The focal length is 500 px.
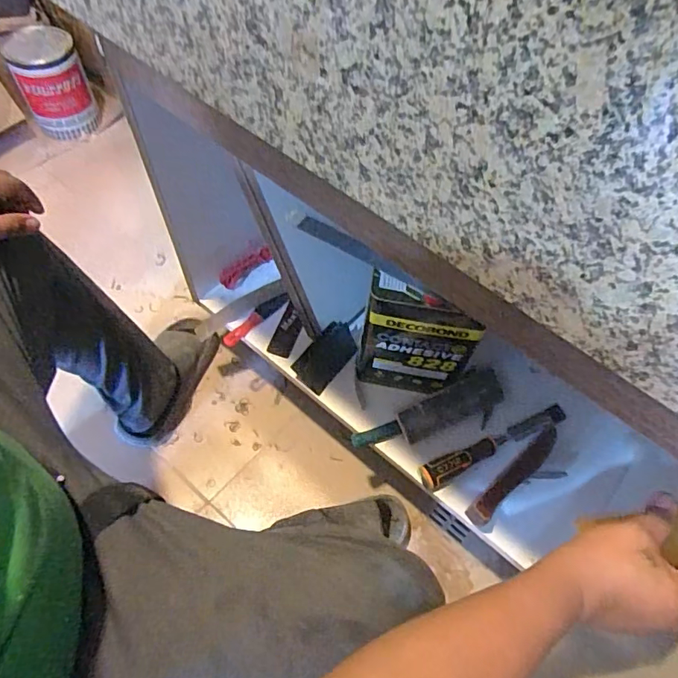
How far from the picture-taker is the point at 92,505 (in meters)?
0.425

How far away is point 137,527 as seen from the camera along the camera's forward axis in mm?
420

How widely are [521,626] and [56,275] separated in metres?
0.712

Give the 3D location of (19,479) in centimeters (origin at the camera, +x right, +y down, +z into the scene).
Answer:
(-22.0, 9.8, 34.1)

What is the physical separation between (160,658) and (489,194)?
38.5 centimetres

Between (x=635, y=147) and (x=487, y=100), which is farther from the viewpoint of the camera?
(x=487, y=100)

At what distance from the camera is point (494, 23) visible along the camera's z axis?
0.237 metres

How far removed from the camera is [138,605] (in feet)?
1.214

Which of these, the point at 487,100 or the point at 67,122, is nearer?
the point at 487,100

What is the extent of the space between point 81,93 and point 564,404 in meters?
1.402

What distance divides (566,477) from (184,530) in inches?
24.19

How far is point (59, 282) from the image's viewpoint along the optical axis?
72.2cm

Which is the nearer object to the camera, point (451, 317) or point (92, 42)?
point (451, 317)

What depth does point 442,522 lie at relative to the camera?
2.947ft

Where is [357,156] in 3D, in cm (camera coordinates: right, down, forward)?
(1.4, -12.5, 35.5)

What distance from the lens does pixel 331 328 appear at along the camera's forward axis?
0.853m

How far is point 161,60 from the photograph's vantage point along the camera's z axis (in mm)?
446

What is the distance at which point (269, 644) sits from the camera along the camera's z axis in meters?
0.360

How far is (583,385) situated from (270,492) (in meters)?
0.670

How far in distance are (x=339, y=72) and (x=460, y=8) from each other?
0.096m

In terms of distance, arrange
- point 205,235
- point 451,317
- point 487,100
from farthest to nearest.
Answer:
point 205,235 → point 451,317 → point 487,100

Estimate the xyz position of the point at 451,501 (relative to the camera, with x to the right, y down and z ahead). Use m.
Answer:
(0.176, 0.254, 0.753)

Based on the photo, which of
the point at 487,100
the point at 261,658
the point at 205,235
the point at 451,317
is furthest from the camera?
the point at 205,235
